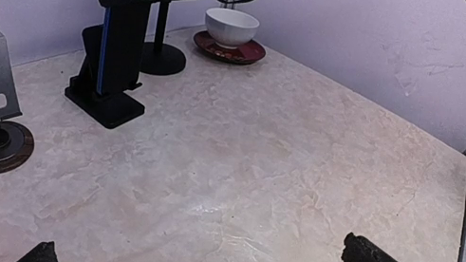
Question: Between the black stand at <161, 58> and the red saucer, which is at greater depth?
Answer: the red saucer

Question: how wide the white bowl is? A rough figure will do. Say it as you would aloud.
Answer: eleven centimetres

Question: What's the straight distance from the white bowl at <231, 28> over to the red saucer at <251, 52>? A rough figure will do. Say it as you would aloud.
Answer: seven centimetres

